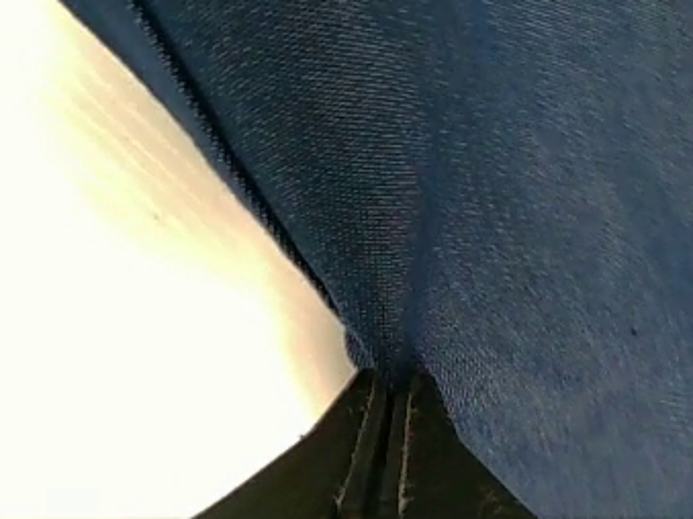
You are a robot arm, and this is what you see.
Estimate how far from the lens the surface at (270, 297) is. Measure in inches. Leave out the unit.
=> 7.9
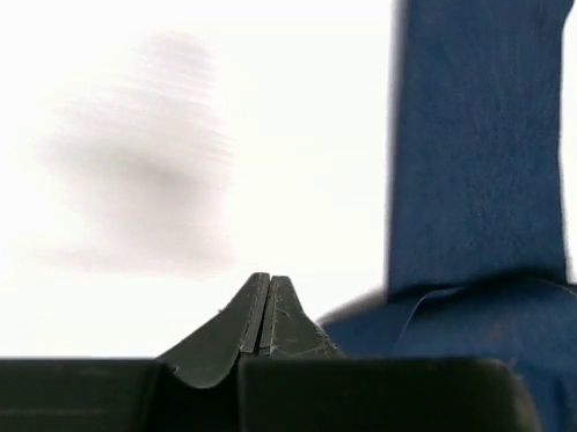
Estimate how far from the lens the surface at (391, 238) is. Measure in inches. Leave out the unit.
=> 11.5
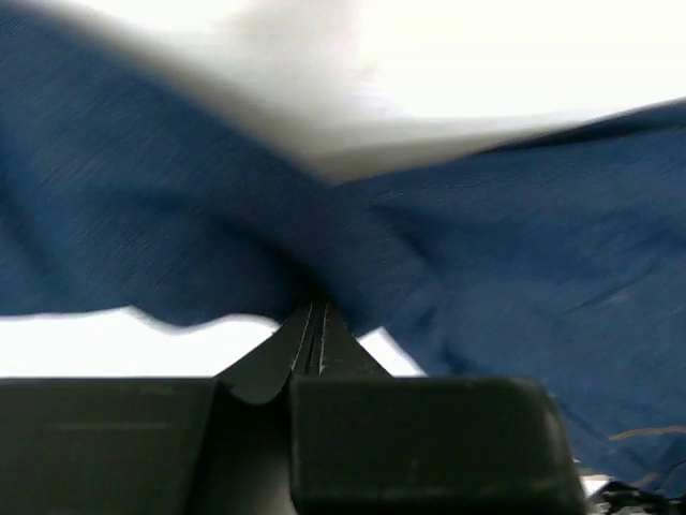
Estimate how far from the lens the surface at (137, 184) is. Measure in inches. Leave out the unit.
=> 5.9
